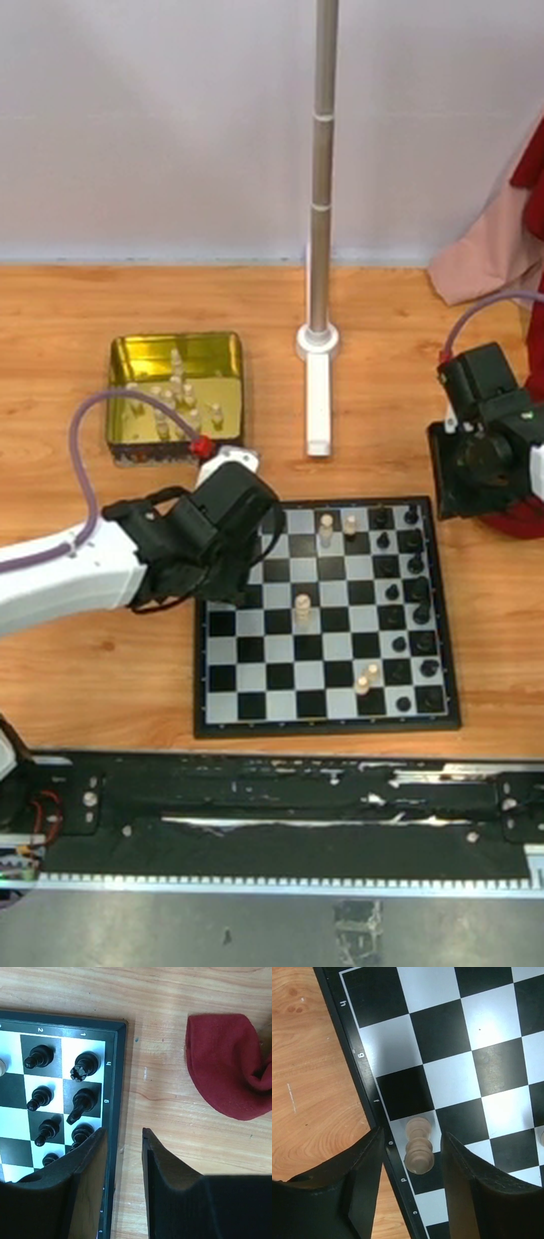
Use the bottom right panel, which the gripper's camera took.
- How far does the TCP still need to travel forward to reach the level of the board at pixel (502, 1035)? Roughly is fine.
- Moving straight along its axis, the tool tip reaches the level of the board at pixel (502, 1035) after 0.05 m.
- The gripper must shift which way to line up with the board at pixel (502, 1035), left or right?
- From the hand's current position, the board at pixel (502, 1035) is to the right.
